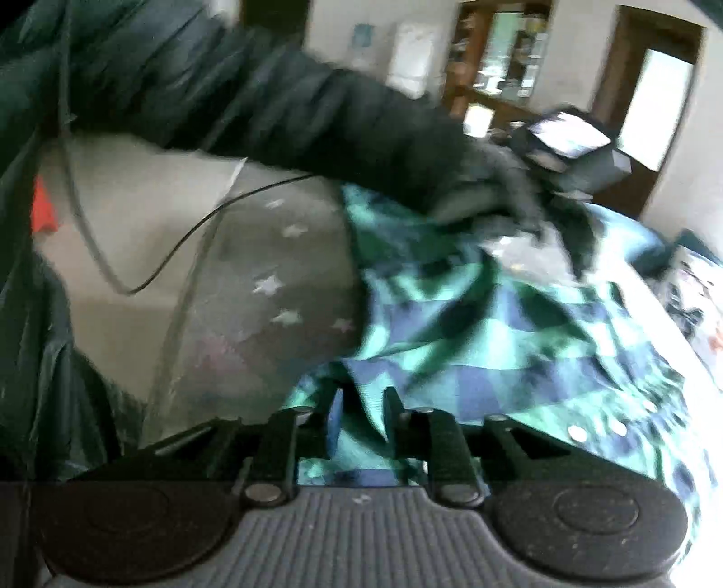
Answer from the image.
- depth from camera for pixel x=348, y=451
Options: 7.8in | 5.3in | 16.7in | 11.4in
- 7.8in
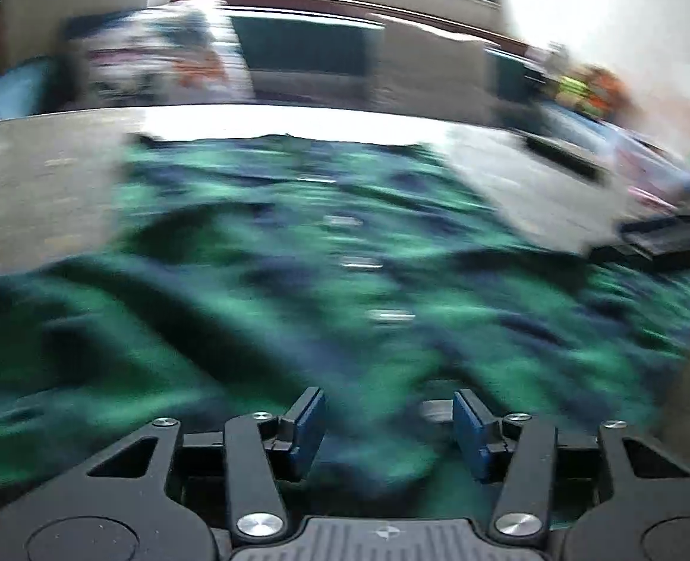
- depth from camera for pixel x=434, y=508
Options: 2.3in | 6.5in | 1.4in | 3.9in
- 6.5in
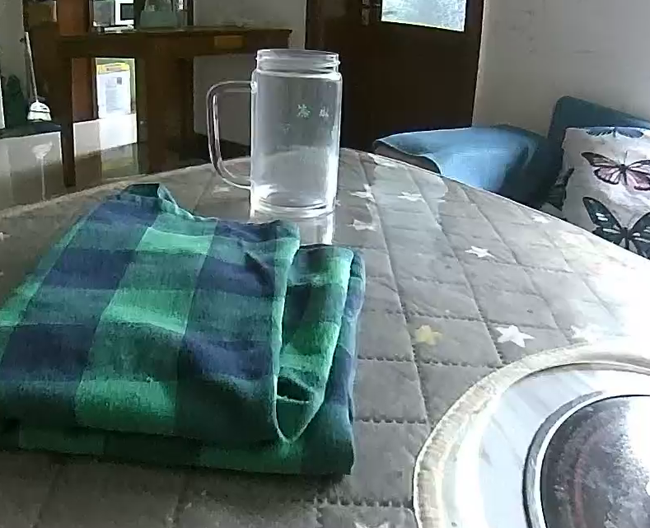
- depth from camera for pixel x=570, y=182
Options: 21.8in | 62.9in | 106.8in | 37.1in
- 62.9in
